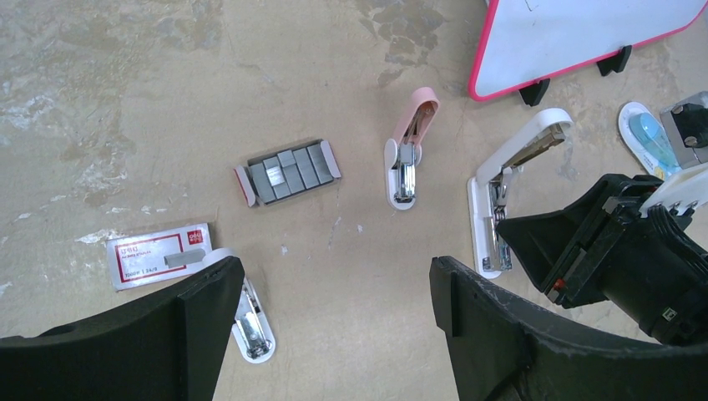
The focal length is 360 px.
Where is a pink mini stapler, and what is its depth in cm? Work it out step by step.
Pixel: (402, 149)
Edges: (391, 206), (421, 87)
Span in the image = √((421 - 391)² + (206 - 87)²) = 123 px
Actual span ≈ 10.8 cm
Depth = focal length · actual span / span in the image = 360 · 10.8 / 123 = 31.6 cm
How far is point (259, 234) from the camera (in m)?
0.301
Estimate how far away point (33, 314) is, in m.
0.246
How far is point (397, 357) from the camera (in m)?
0.331
